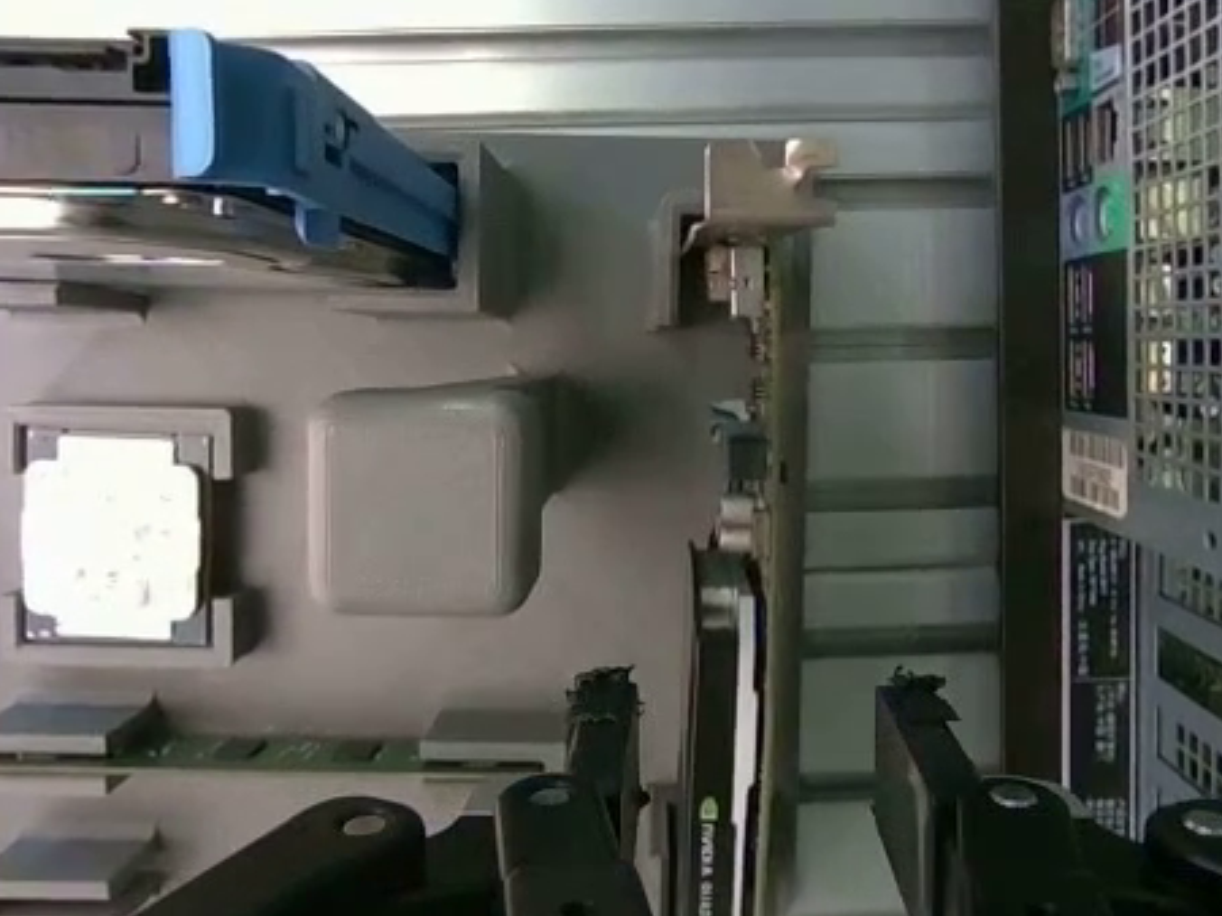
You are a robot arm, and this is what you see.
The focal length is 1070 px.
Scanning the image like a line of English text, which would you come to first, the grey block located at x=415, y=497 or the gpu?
the grey block

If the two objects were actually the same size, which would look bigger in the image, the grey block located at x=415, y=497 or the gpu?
the grey block

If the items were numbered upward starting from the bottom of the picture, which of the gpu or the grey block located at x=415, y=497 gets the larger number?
the grey block

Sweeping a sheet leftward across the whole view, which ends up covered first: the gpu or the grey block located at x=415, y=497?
the gpu

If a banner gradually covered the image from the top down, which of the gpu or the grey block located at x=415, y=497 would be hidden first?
the grey block

